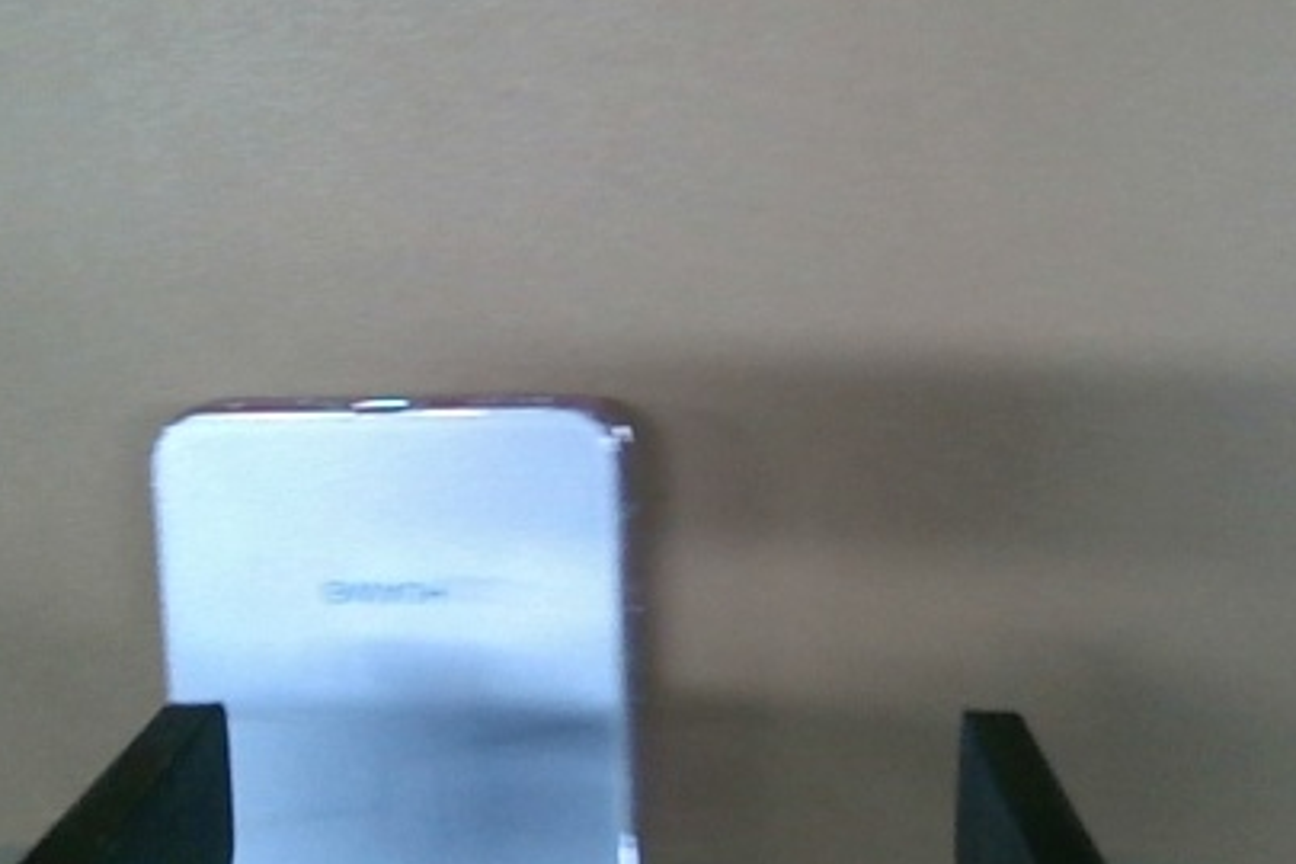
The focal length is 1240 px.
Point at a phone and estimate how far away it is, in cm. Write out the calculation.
Pixel: (395, 571)
Edges: (167, 663), (627, 656)
Span in pixels = √((627 − 167)² + (663 − 656)²) = 460 px
Physical span ≈ 7.5 cm
Depth = focal length × physical span ÷ span in pixels = 1240 × 7.5 ÷ 460 = 20.2 cm
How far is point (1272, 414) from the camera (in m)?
0.210
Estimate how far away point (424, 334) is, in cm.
21.0
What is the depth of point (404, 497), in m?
0.198
